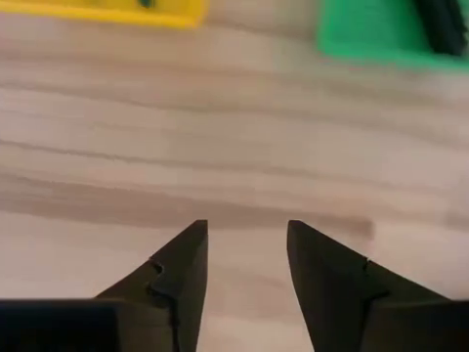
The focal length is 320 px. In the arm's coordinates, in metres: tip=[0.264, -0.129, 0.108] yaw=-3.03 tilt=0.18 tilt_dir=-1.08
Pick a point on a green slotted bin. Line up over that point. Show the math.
Green slotted bin: pixel (419, 35)
Spot straight below the gripper: (247, 172)
Error right in the image ~ 0.110 m
Error up in the image ~ 0.089 m
Image right, in the arm's axes = (cos(yaw), sin(yaw)) = (cos(-3.03), sin(-3.03)) = (-0.994, -0.111)
Image up, in the arm's axes = (-sin(yaw), cos(yaw)) = (0.111, -0.994)
Move = error right * image right + error up * image up = 0.110 * (-0.994, -0.111) + 0.089 * (0.111, -0.994) = (-0.099, -0.101) m
Goal = tip + move = (0.264, -0.129) + (-0.099, -0.101) = (0.165, -0.230) m
Length of the move = sqrt((-0.099)**2 + (-0.101)**2) = 0.141 m
Lined up before moving (within 0.02 m)? 0.141 >= 0.02, so no
